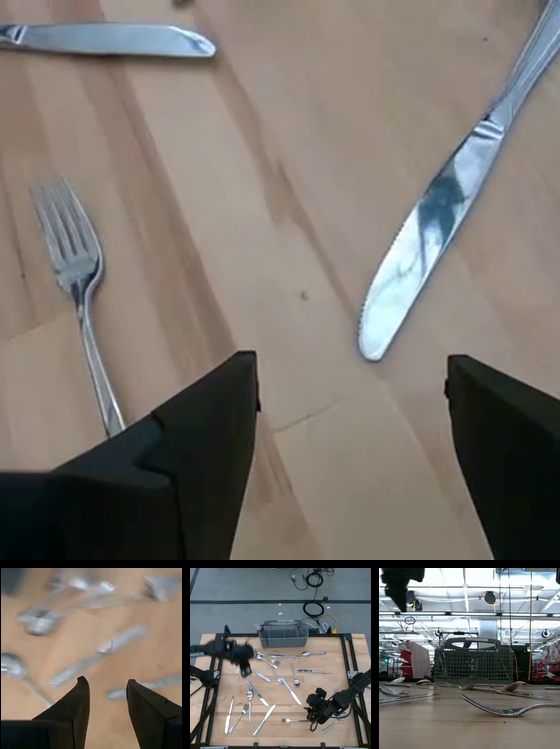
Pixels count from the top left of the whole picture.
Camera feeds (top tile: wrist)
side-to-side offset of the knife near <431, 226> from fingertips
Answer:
Roughly 4 cm right for the knife near <431, 226>.
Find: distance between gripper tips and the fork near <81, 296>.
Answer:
That's about 14 cm.
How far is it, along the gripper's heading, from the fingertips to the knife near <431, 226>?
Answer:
10 cm.
